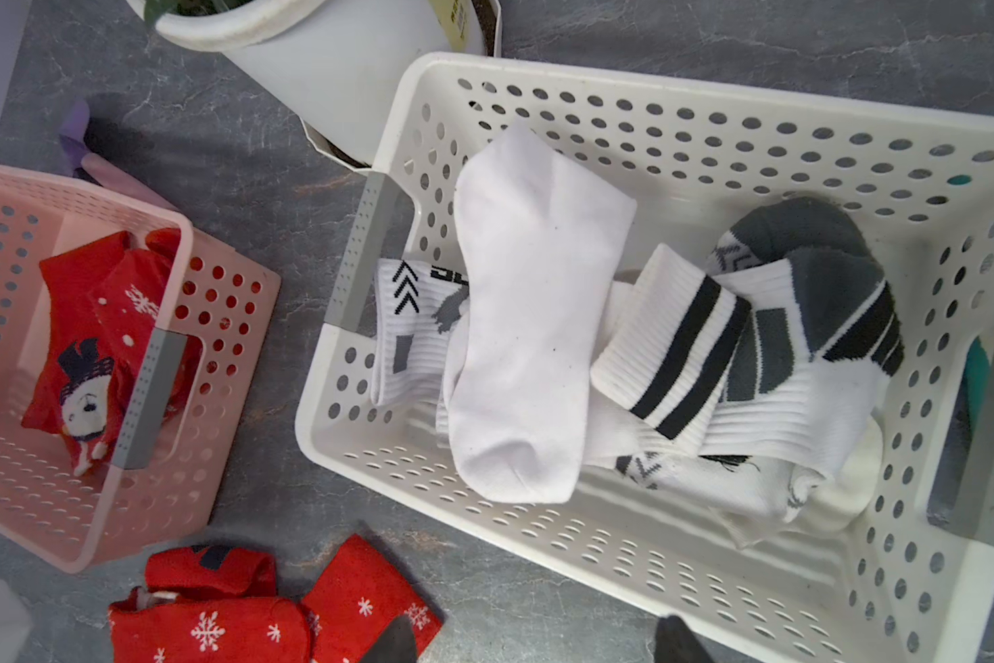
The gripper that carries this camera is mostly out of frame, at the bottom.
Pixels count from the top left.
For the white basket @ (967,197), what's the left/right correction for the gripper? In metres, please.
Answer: 0.190 m to the right.
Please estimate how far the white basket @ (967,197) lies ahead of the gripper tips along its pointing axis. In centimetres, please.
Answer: Roughly 15.2 cm.
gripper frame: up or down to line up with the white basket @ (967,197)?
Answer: Up.
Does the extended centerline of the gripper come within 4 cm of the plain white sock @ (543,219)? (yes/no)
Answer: No.
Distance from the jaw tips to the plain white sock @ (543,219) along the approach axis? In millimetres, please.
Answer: Roughly 174 mm.
